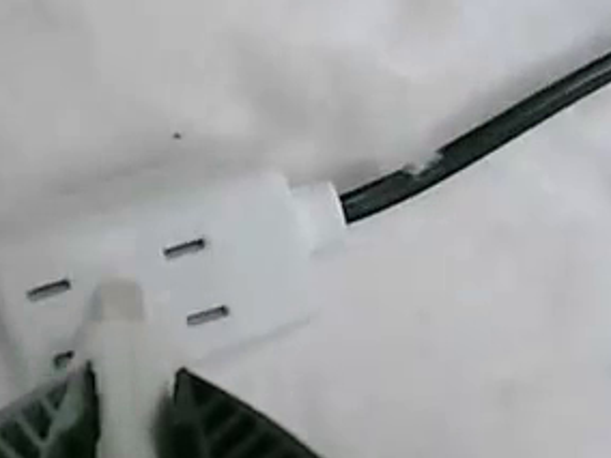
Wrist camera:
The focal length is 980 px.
What's nearer the camera in this picture, the small white two-prong plug @ (119,340) or the white slotted plastic outlet block @ (192,254)? Reply in plain English.
Answer:
Of the two, the small white two-prong plug @ (119,340) and the white slotted plastic outlet block @ (192,254), the one nearest the camera is the small white two-prong plug.
Estimate the camera's range to point (543,405). Measure in m. Reply in plain English.
Answer:
The estimated depth of point (543,405) from the camera is 0.182 metres.
Estimate the true distance between the white slotted plastic outlet block @ (192,254) and point (543,405). Measure in m. Reply in plain English.
Answer:
Taking depth into account, the white slotted plastic outlet block @ (192,254) and point (543,405) are 0.071 metres apart.
Distance, the small white two-prong plug @ (119,340) to point (91,183) (m)? Reply in plain English.
Answer:
Measured point to point, the small white two-prong plug @ (119,340) and point (91,183) are 0.033 metres apart.
From the camera, how far is point (353,155) (m)? Reply in plain English.
Answer:
The camera's distance to point (353,155) comes out to 0.155 metres.
How far away does point (403,244) sit from the point where this was shot (m)? Reply in plain English.
Answer:
Point (403,244) lies at roughly 0.163 metres from the camera.
